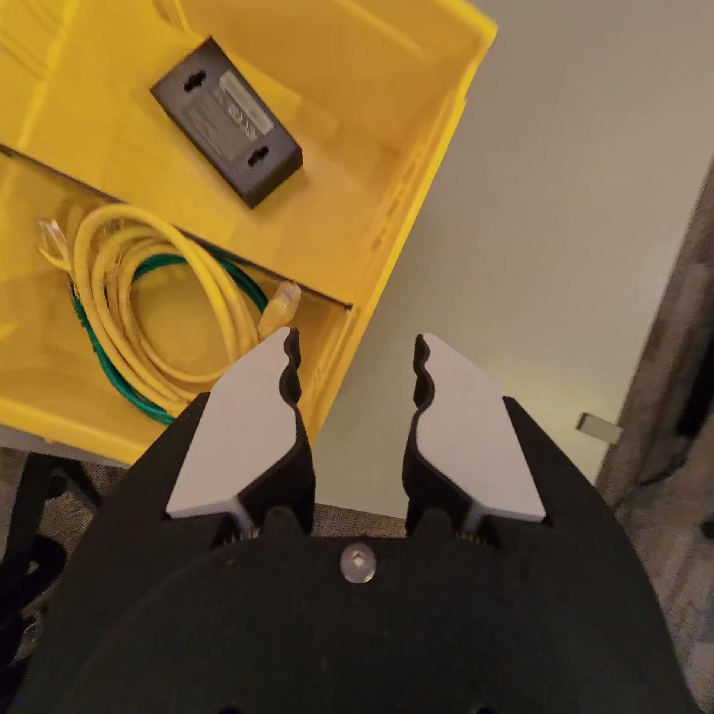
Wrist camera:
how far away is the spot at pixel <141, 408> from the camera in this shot 21 cm
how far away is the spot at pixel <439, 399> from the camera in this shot 9 cm
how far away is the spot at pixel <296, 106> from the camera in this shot 22 cm
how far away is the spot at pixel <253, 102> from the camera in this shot 19 cm
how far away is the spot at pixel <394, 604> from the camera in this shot 4 cm
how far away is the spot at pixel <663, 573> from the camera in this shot 127 cm
